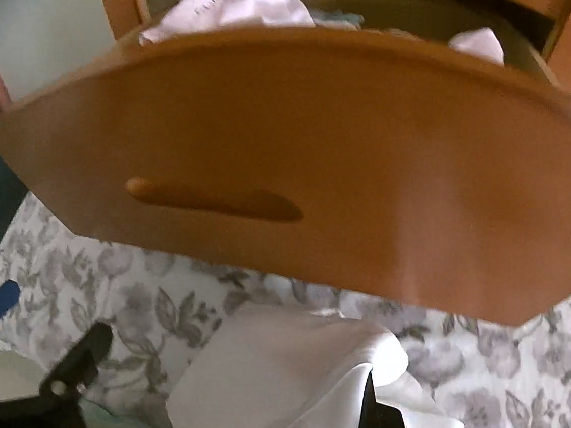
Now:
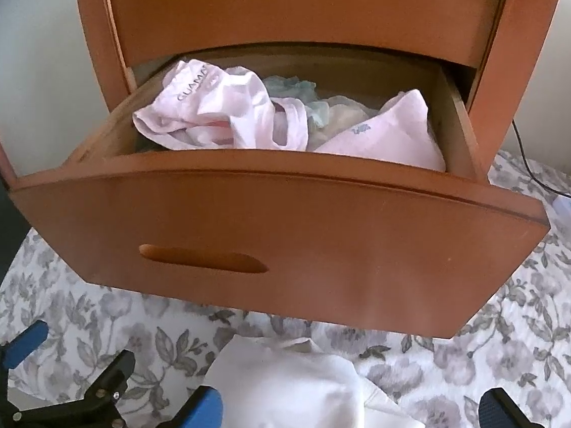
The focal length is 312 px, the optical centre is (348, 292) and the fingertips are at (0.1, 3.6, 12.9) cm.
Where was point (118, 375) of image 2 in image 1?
[85, 358]
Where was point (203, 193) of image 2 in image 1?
[220, 89]
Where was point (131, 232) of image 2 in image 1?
[118, 163]
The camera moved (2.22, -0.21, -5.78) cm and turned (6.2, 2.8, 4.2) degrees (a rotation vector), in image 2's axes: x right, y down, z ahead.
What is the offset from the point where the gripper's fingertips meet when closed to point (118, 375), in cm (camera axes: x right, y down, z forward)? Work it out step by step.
Same point in image 1: (85, 358)
Lens distortion: too large to triangulate
Depth by eye ≈ 14.6 cm
Right of the camera ≈ -14.0 cm
Down from the camera ≈ 5.1 cm
Offset = (right, down, depth) - fingertips = (-14.0, 5.1, 14.6) - (0.1, 3.6, 12.9) = (-14.1, 1.5, 1.7) cm
Between the fingers? no
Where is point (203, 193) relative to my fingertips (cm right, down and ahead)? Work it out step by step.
Same point in image 1: (220, 89)
Lens distortion: too large to triangulate
Depth by eye ≈ 13.6 cm
Right of the camera ≈ -7.1 cm
Down from the camera ≈ -4.9 cm
Offset = (right, down, depth) - fingertips = (-7.1, -4.9, 13.6) - (0.1, 3.6, 12.9) = (-7.2, -8.5, 0.7) cm
Between the fingers? no
